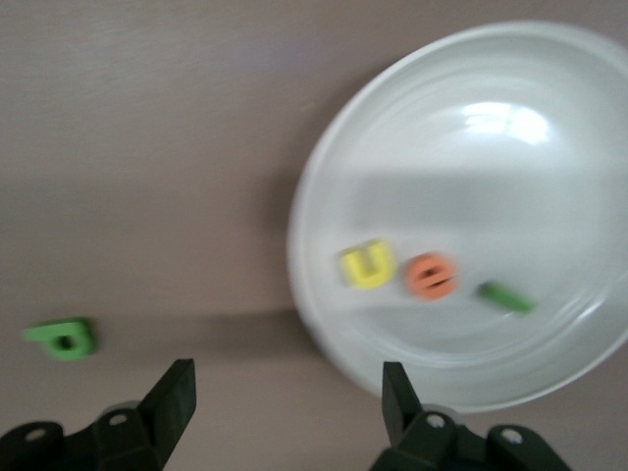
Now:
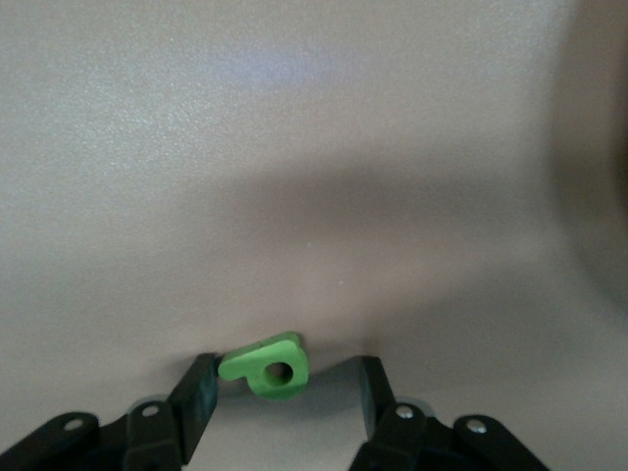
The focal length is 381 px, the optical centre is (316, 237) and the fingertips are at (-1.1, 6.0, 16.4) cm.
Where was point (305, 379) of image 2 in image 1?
[82, 350]
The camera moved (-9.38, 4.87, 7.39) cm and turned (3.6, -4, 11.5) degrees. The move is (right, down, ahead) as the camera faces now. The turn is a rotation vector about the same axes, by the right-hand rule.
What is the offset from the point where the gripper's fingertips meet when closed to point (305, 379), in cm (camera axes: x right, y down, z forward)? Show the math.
Match in image 1: (82, 350)
Lens distortion: small
With the camera's turn undone = (82, 350) rotated by (-3.6, 4, -11.5) degrees = (141, 413)
Parallax in x = 141 − 305 = -164 px
Pixels from centre = 141 − 316 = -175 px
Depth = (focal length × move right − pixels from centre × move ahead) / parallax = (381 × (-9.38) − (-175) × 7.39) / (-164) = (-3573.78 − (-1293.25)) / (-164) = -2280.53 / (-164) = 13.9 cm
Right of the camera = (x − centre x) × depth / focal length = (305 − 316) × 13.9 / 381 = -0.4 cm
Down from the camera = (y − centre y) × depth / focal length = (379 − 237) × 13.9 / 381 = 5.2 cm
Offset = (right, down, depth) − fingertips = (-0.4, 5.2, 13.9) − (-1.1, 6.0, 16.4) = (0.7, -0.8, -2.5) cm
If I closed now, would that point be between the fingertips? maybe
